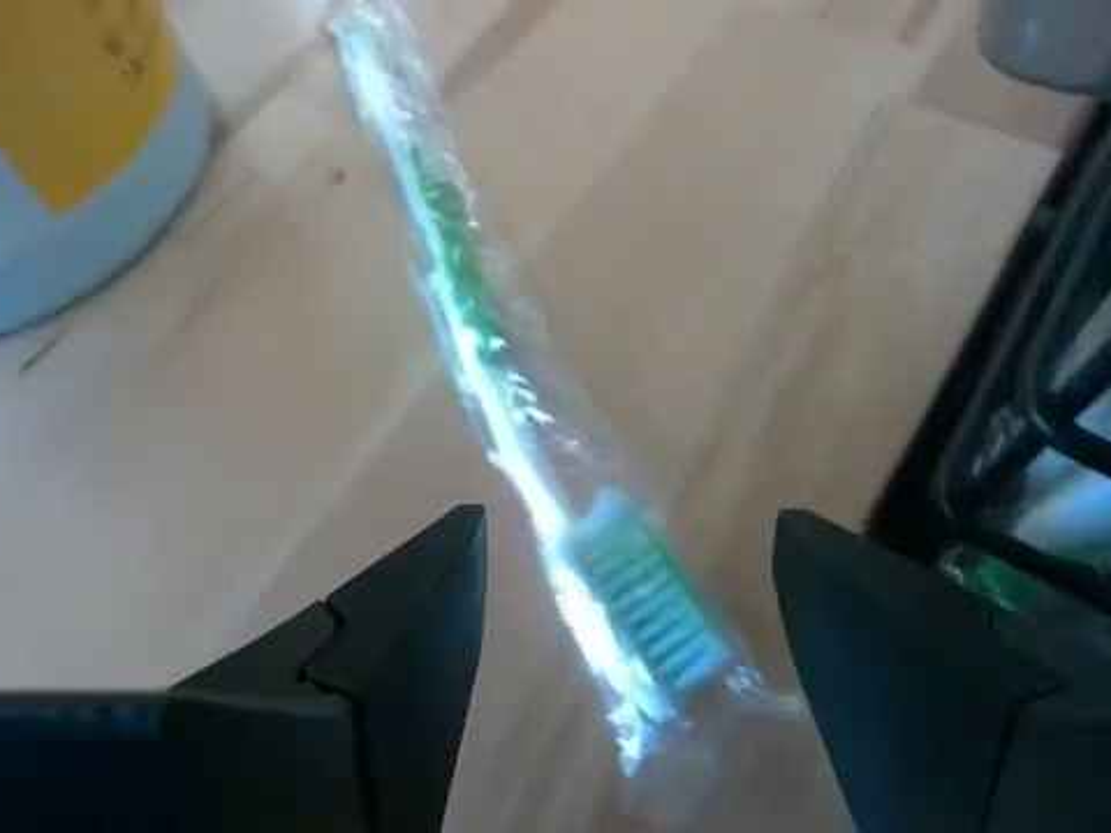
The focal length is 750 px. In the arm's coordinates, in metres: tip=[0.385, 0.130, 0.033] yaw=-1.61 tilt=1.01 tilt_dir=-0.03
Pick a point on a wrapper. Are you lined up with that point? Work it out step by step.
Wrapper: at (690, 702)
Spot straight below the gripper: (626, 584)
Offset right in the image ≈ 0.009 m
Offset up in the image ≈ -0.017 m
Image right, in the arm's axes = (cos(yaw), sin(yaw)) = (cos(-1.61), sin(-1.61)) = (-0.039, -0.999)
Image up, in the arm's axes = (-sin(yaw), cos(yaw)) = (0.999, -0.039)
Move = offset right × image right + offset up × image up = 0.009 × (-0.039, -0.999) + (-0.017) × (0.999, -0.039) = (-0.017, -0.008) m
Target = tip + move = (0.385, 0.130) + (-0.017, -0.008) = (0.368, 0.122) m
Length of the move = √((-0.017)² + (-0.008)²) = 0.019 m
Lined up (within 0.02 m)? 0.019 < 0.02, so yes
